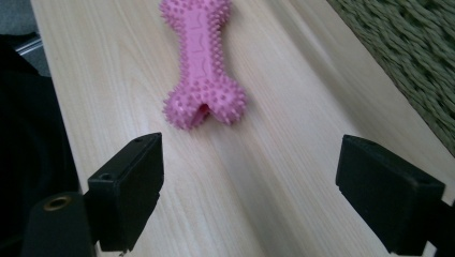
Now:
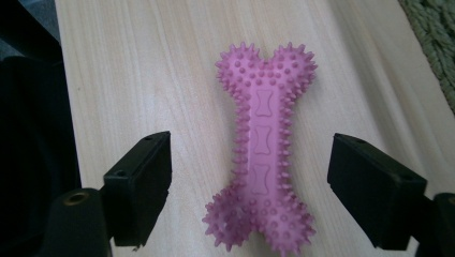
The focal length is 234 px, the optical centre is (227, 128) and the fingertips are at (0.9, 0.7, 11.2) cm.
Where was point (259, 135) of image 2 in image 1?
[193, 40]
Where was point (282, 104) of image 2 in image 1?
[209, 19]
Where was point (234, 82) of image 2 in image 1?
[172, 13]
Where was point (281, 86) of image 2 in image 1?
[206, 7]
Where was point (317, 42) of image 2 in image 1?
out of view
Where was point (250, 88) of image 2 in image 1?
[184, 14]
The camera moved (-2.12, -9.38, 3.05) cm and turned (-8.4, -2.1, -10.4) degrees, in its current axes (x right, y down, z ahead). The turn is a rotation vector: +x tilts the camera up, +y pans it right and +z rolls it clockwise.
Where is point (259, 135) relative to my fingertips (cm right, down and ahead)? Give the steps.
Match in image 1: (193, 40)
Lens distortion: small
Without the rotation = (193, 40) rotated by (8.4, 2.1, 10.4) degrees = (220, -6)
Parallax in y = -6 - 135 = -141 px
Pixels from centre = -6 - 128 = -134 px
Depth = (focal length × move down - pixels from centre × move ahead) / parallax = (234 × (-9.38) - (-134) × 3.05) / (-141) = (-2194.92 - (-408.7)) / (-141) = -1786.22 / (-141) = 12.7 cm
Right of the camera = (x - centre x) × depth / focal length = (259 - 227) × 12.7 / 234 = 1.7 cm
Down from the camera = (y - centre y) × depth / focal length = (135 - 128) × 12.7 / 234 = 0.4 cm
From the fingertips = (right, down, depth) - fingertips = (1.7, 0.4, 12.7) - (0.9, 0.7, 11.2) = (0.8, -0.3, 1.5) cm
Between the fingers? maybe
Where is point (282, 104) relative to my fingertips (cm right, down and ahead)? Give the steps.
Match in image 1: (209, 19)
Lens distortion: small
Without the rotation = (209, 19) rotated by (8.4, 2.1, 10.4) degrees = (241, -27)
Parallax in y = -27 - 104 = -131 px
Pixels from centre = -27 - 128 = -155 px
Depth = (focal length × move down - pixels from centre × move ahead) / parallax = (234 × (-9.38) - (-155) × 3.05) / (-131) = (-2194.92 - (-472.75)) / (-131) = -1722.17 / (-131) = 13.1 cm
Right of the camera = (x - centre x) × depth / focal length = (282 - 227) × 13.1 / 234 = 3.1 cm
Down from the camera = (y - centre y) × depth / focal length = (104 - 128) × 13.1 / 234 = -1.3 cm
From the fingertips = (right, down, depth) - fingertips = (3.1, -1.3, 13.1) - (0.9, 0.7, 11.2) = (2.2, -2.0, 1.9) cm
Between the fingers? no
